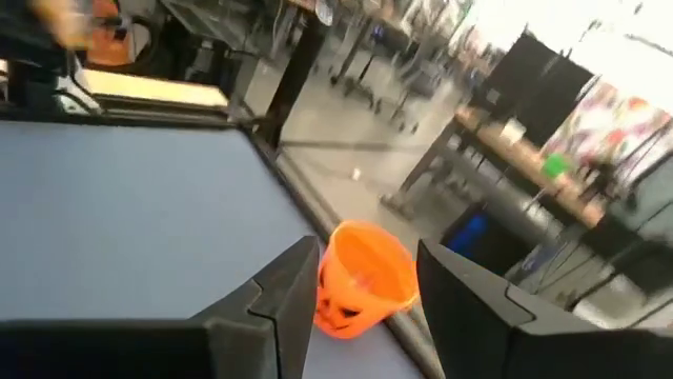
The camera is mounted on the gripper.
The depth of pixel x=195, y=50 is 208 cm.
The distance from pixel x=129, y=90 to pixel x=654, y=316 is 359 cm.
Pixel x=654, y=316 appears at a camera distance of 257 cm.
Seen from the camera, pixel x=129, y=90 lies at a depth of 67 cm.
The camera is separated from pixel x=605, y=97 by 249 cm.
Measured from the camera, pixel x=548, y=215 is 245 cm away.
